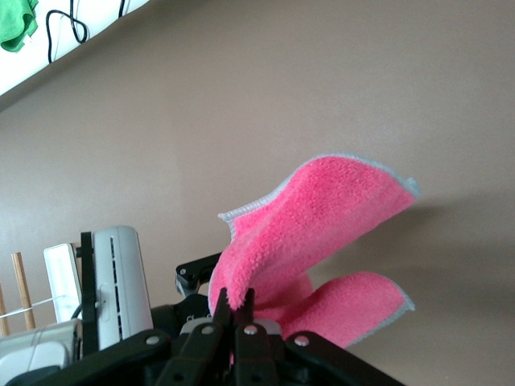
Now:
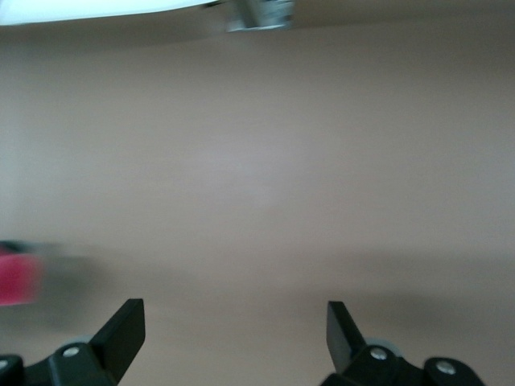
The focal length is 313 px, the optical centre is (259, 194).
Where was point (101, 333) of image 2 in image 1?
on the gripper
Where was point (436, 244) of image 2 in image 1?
out of view
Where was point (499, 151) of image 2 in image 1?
out of view
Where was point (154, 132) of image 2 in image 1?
[305, 43]
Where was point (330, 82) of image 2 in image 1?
out of view
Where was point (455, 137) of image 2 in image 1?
out of view
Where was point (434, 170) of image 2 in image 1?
out of view
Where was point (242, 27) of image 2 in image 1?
out of view
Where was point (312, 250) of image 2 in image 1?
out of view
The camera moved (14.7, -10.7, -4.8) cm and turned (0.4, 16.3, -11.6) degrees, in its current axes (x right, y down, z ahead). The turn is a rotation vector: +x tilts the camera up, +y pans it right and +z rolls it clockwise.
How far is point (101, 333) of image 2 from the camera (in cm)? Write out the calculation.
In image 1: it moves with the camera, so can't triangulate
Depth by eye ≈ 11.7 cm
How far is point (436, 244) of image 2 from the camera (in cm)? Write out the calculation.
In image 1: out of view, so can't triangulate
Depth by eye ≈ 40.1 cm
